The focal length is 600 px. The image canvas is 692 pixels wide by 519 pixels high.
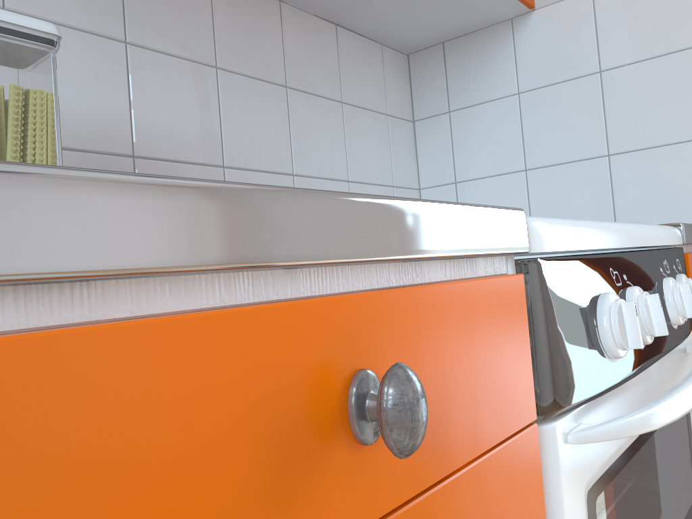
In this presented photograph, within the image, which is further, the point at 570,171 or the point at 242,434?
the point at 570,171

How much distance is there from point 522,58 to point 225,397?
4.66 ft

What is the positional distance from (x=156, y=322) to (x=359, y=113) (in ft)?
4.30

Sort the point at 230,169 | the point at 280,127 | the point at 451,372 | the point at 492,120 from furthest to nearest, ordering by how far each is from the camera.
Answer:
the point at 492,120, the point at 280,127, the point at 230,169, the point at 451,372

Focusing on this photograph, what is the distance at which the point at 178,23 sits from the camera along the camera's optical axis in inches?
41.4

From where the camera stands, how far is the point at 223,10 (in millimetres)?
1135

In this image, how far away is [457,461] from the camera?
33 centimetres

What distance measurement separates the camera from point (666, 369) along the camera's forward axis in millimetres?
743

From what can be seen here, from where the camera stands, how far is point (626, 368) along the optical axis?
1.80 ft

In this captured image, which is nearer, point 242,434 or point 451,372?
point 242,434

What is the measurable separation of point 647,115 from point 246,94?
0.84 meters

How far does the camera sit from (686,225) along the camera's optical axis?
37.0 inches

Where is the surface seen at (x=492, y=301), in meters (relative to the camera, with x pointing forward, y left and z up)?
(0.38, -0.10, -0.03)

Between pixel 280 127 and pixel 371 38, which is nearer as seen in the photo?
pixel 280 127

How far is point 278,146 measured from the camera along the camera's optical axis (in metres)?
1.22

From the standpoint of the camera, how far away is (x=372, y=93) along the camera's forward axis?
4.91 feet

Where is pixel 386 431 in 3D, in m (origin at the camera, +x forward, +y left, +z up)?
(0.25, -0.02, -0.07)

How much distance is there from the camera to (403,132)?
1.59 meters

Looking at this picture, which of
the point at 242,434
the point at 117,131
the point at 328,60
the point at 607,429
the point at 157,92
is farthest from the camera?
the point at 328,60

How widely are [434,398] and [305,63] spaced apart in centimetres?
111

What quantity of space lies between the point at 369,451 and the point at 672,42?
1294 millimetres

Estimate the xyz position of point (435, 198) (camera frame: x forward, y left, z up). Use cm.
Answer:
(159, -29, 15)

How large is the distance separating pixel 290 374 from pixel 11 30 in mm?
565
